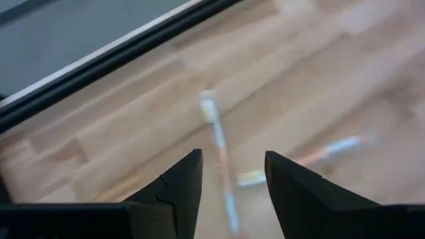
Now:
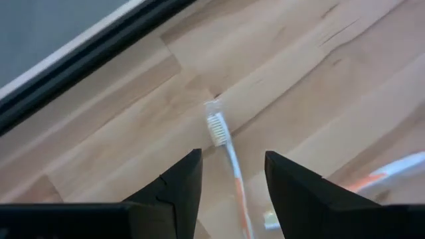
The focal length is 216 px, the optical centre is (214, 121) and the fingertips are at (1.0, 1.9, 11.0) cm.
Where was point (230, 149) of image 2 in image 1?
[218, 126]
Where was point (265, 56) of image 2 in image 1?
[247, 63]
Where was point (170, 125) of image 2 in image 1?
[174, 107]
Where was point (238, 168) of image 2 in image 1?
[224, 141]
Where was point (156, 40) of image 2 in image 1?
[169, 47]
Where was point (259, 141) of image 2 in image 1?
[240, 121]
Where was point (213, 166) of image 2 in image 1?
[203, 138]
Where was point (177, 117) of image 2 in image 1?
[180, 102]
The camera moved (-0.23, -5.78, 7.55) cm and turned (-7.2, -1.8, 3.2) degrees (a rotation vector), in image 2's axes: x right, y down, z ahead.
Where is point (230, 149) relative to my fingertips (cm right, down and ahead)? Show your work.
Same point in image 1: (218, 126)
Lens distortion: small
With the camera's turn undone = (218, 126) rotated by (7.2, 1.8, -3.2) degrees = (224, 98)
Parallax in y = 98 − 149 = -51 px
Pixels from centre = 98 − 121 = -23 px
Depth = (focal length × move down − pixels from centre × move ahead) ÷ parallax = (216 × (-5.78) − (-23) × 7.55) ÷ (-51) = (-1248.48 − (-173.65)) ÷ (-51) = -1074.83 ÷ (-51) = 21.1 cm
Right of the camera = (x − centre x) × depth ÷ focal length = (230 − 214) × 21.1 ÷ 216 = 1.6 cm
Down from the camera = (y − centre y) × depth ÷ focal length = (149 − 121) × 21.1 ÷ 216 = 2.7 cm
Offset = (right, down, depth) − fingertips = (1.6, 2.7, 21.1) − (1.0, 1.9, 11.0) = (0.6, 0.8, 10.1) cm
Between the fingers? no
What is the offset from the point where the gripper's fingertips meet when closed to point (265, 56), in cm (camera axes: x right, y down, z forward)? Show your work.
Same point in image 1: (247, 63)
Lens distortion: small
With the camera's turn undone = (247, 63) rotated by (7.2, 1.8, -3.2) degrees = (251, 30)
Parallax in y = 30 − 56 = -26 px
Pixels from centre = 30 − 121 = -91 px
Depth = (focal length × move down − pixels from centre × move ahead) ÷ parallax = (216 × (-5.78) − (-91) × 7.55) ÷ (-26) = (-1248.48 − (-687.05)) ÷ (-26) = -561.43 ÷ (-26) = 21.6 cm
Right of the camera ≈ 5.2 cm
Down from the camera ≈ -6.7 cm
Offset = (right, down, depth) − fingertips = (5.2, -6.7, 21.6) − (1.0, 1.9, 11.0) = (4.2, -8.6, 10.6) cm
Between the fingers? no
